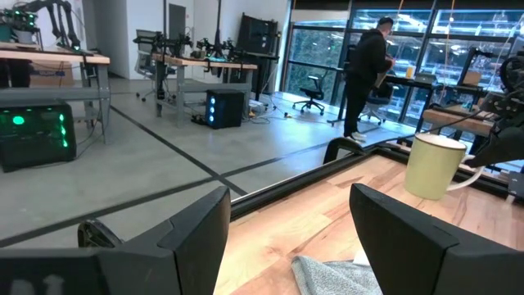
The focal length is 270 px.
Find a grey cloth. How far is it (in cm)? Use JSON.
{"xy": [337, 278], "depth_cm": 28.4}
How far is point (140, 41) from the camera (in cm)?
350.0
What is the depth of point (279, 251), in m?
0.350
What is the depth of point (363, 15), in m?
4.706
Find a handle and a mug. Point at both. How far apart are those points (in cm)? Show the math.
Handle: pixel (463, 183), depth ~ 60.5 cm
Mug: pixel (437, 156), depth ~ 51.6 cm
Gap in the image plane ~ 13.6 cm
Depth gap = 60.5 - 51.6 = 8.9 cm
Straight-line distance = sqrt(gap in the image plane**2 + depth gap**2) = sqrt(13.6**2 + 8.9**2) = 16.3 cm
